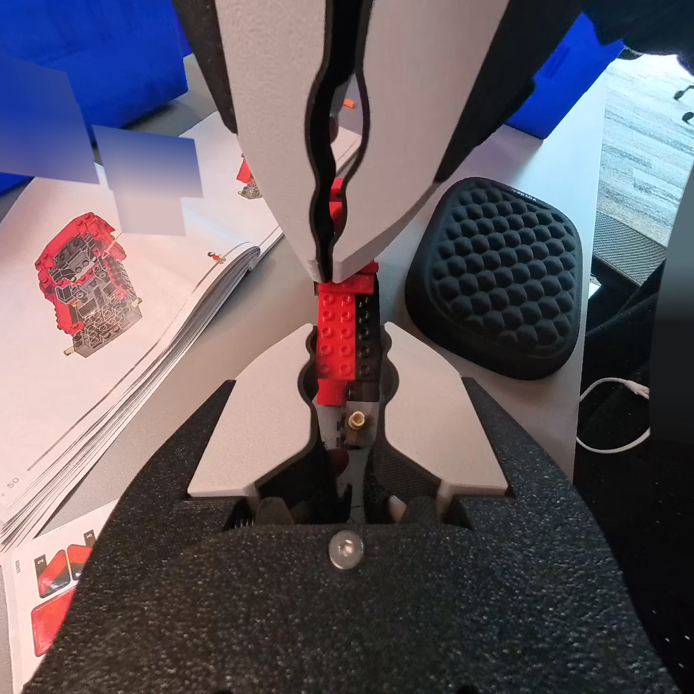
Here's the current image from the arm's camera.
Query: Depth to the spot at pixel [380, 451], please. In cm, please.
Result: 7.3 centimetres
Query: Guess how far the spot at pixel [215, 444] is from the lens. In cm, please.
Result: 7.3 centimetres
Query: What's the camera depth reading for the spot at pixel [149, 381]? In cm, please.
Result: 15.8 centimetres
